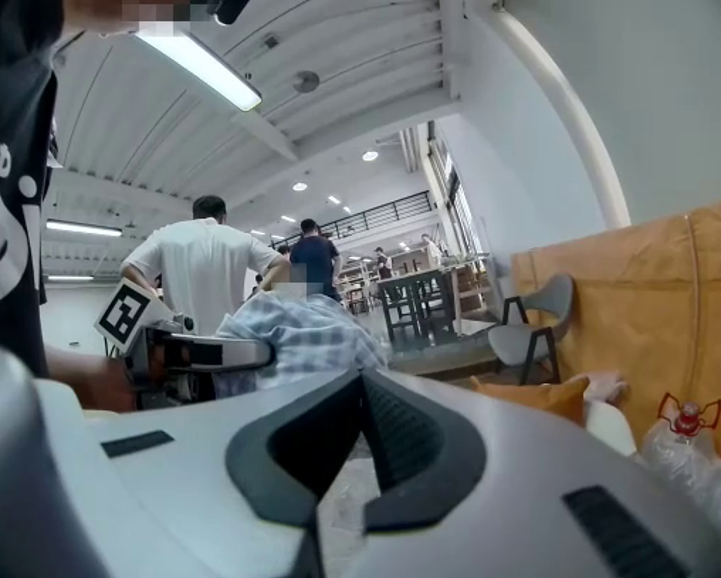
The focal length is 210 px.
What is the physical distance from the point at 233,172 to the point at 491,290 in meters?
3.215

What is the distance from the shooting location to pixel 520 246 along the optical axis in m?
1.531

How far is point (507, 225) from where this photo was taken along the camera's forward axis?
1665mm

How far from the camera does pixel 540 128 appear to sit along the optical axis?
2.599 ft

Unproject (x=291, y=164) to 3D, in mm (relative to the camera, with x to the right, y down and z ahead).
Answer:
(-781, -1402, 2148)

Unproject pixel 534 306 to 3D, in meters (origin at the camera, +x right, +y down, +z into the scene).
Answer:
(1.147, 0.129, 1.211)

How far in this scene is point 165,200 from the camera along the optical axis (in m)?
2.156

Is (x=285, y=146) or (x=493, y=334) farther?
(x=285, y=146)

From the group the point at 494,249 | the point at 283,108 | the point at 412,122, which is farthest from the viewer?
the point at 494,249

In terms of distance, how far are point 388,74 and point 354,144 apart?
77.5 cm

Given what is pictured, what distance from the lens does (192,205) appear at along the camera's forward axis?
2536 mm

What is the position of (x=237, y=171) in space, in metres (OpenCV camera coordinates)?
(-1.537, -1.450, 2.253)

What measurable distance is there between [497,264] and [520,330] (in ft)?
3.914

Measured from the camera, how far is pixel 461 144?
2044 millimetres

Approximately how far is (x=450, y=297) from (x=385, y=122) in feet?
6.367

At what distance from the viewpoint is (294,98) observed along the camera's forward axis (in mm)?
1468

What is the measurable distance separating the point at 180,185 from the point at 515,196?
11.906 ft

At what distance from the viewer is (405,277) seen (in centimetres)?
237.2

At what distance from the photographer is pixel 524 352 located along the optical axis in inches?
40.56

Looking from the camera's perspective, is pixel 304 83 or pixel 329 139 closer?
pixel 304 83

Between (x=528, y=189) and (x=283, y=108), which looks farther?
(x=283, y=108)

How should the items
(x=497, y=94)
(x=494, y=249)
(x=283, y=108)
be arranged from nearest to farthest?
(x=497, y=94), (x=283, y=108), (x=494, y=249)

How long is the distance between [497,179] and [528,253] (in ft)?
2.379
